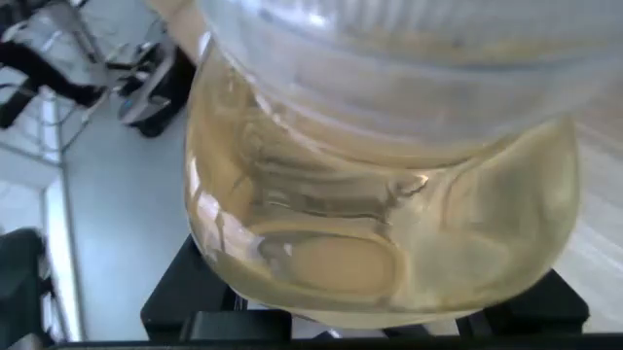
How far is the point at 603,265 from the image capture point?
0.209 metres

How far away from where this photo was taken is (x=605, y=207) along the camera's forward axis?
22.1 cm

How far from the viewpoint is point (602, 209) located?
222 millimetres

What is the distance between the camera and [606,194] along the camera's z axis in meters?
0.223
